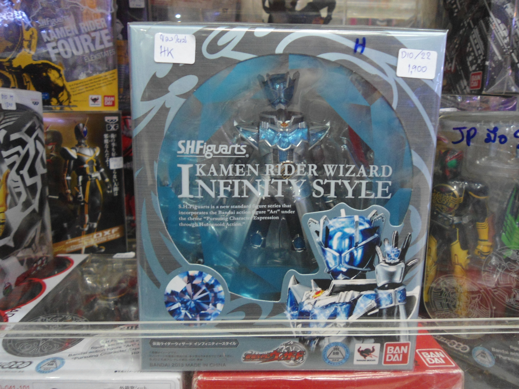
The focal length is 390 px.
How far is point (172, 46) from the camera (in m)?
0.204
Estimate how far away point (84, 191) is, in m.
0.477
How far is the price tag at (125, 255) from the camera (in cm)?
44.7
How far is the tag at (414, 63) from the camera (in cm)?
20.9
